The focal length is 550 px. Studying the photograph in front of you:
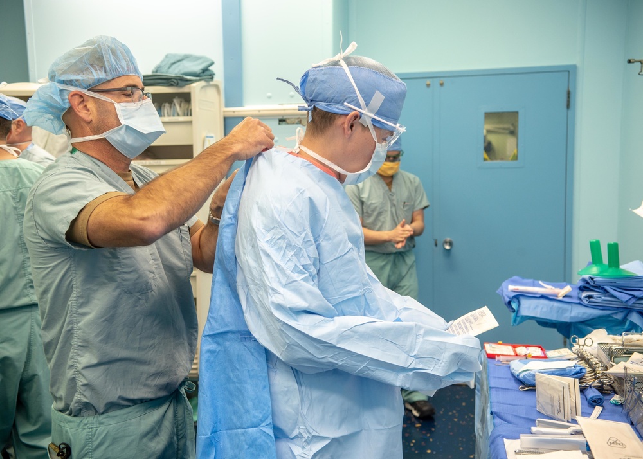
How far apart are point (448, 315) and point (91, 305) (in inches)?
125

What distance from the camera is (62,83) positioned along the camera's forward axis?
4.78 feet

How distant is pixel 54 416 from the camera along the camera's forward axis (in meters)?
1.39

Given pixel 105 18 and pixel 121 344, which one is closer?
pixel 121 344

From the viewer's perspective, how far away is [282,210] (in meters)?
1.14

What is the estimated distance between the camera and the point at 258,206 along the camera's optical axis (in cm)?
116

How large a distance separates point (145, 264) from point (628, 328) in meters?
1.86

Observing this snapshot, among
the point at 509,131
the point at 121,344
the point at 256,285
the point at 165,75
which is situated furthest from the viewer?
the point at 509,131

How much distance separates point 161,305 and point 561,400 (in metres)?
1.14

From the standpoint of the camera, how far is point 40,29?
12.6 feet

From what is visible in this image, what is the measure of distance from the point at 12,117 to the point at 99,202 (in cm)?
150

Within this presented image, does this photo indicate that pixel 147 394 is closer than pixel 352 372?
No

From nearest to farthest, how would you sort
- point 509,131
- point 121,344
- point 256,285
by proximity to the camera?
point 256,285 → point 121,344 → point 509,131

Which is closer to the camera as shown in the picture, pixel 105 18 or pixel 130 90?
pixel 130 90

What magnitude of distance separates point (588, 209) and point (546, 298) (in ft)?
6.05

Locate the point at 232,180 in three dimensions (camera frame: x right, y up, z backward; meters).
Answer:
(-0.22, 0.12, -1.38)

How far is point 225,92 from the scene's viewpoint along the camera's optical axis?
365 cm

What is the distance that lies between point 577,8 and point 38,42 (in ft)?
12.3

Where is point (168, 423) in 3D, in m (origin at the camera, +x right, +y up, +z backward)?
(-0.40, -0.51, -1.45)

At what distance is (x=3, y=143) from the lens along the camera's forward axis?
237 cm

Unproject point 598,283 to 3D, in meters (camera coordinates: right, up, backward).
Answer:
(1.09, -0.21, -2.15)

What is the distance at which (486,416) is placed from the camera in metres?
1.84

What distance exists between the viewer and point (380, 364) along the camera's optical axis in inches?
44.3
